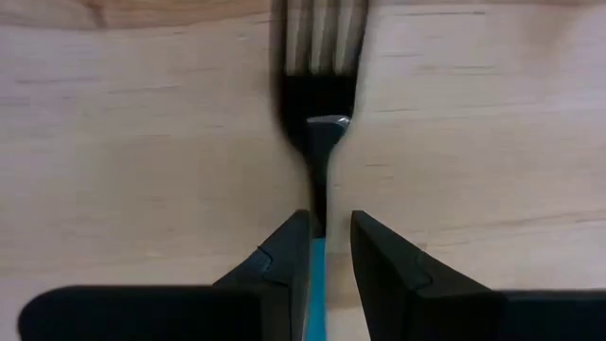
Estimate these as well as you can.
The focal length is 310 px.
<question>how to center the jaws on the fork? left or right, up or down, how much
In centimetres, please. Roughly is fine.</question>
<answer>1 centimeter left / 5 centimeters up.</answer>
